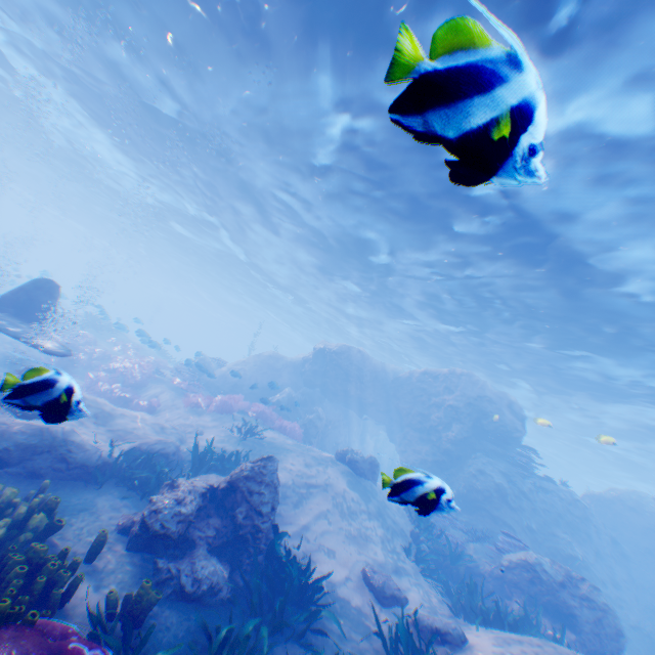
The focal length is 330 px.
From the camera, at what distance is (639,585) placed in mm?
17484

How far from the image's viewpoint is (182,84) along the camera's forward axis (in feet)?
43.2

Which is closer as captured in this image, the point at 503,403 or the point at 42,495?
the point at 42,495

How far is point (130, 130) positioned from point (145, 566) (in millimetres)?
20917

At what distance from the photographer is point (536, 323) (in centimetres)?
1731

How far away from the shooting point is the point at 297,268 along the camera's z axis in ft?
82.8

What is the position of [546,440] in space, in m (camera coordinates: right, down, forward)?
(25.92, 13.41, 38.84)

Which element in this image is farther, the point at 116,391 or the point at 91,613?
the point at 116,391

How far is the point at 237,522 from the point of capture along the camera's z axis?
6.54 m

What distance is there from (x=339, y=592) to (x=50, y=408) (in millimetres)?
7965

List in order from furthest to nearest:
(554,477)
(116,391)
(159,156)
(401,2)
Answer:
(554,477)
(159,156)
(116,391)
(401,2)

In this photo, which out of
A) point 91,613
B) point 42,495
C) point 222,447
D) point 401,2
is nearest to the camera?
point 91,613

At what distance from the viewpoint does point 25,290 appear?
9.93 metres

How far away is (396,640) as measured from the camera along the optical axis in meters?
5.64

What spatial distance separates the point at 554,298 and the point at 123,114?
23038 mm

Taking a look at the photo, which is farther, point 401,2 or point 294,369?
point 294,369

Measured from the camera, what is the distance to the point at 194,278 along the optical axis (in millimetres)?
45000

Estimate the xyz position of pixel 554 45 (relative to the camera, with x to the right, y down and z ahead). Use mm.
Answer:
(4956, -6164, 7160)

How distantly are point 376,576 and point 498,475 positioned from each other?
36.8 feet

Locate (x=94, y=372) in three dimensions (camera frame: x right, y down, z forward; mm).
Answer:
(-12919, 2470, 18172)

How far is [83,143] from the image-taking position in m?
22.2

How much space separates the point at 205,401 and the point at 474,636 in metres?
13.7

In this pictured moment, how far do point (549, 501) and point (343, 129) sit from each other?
2017 cm
